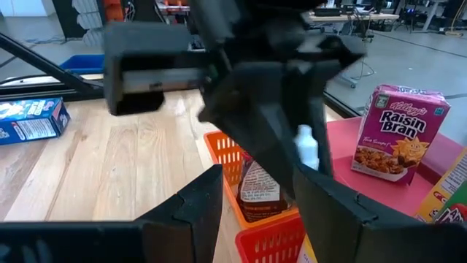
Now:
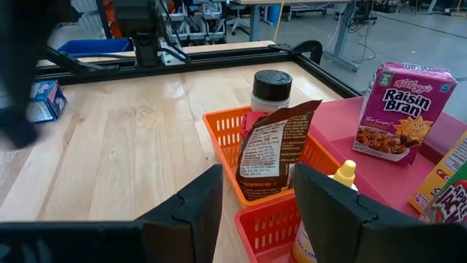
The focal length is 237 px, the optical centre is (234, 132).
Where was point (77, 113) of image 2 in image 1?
[80, 130]
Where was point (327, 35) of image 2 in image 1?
hidden
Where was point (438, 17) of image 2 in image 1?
[432, 36]
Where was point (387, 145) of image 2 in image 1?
[385, 165]
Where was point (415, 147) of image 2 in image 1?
[413, 168]
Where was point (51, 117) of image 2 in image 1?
[54, 133]
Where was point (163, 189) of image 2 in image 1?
hidden
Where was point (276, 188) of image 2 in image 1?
[276, 212]
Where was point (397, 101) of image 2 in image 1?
[393, 123]
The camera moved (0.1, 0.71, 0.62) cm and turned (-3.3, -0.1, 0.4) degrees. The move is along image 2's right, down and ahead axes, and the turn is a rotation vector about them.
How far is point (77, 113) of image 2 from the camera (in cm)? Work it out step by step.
Same point in image 1: (80, 130)
Lens distortion: small
With the camera's turn undone = (80, 130) rotated by (3.3, 0.1, -0.4) degrees = (80, 117)
Parallax in y = 117 - 113 = 4 px, too small to triangulate
Depth by eye ≈ 41.0 cm
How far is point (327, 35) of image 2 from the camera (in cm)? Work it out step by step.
Same point in image 1: hidden, so can't triangulate
Depth by eye ≈ 355.7 cm
